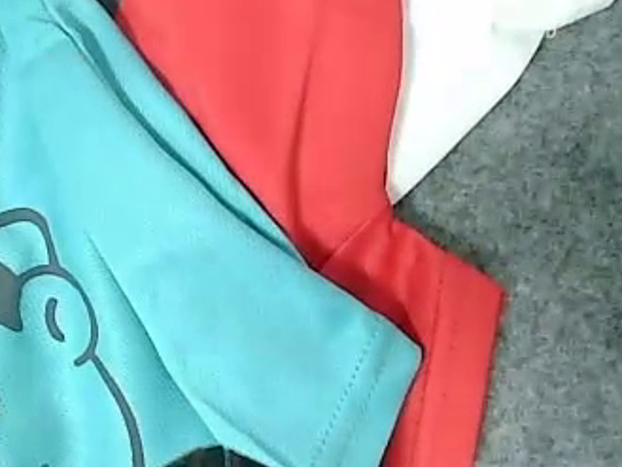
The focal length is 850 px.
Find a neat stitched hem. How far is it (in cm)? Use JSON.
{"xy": [433, 449], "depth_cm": 23.6}
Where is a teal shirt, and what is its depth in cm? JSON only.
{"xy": [0, 292], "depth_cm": 21.6}
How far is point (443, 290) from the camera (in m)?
0.234
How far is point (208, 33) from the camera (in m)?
0.204
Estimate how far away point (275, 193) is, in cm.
21.4
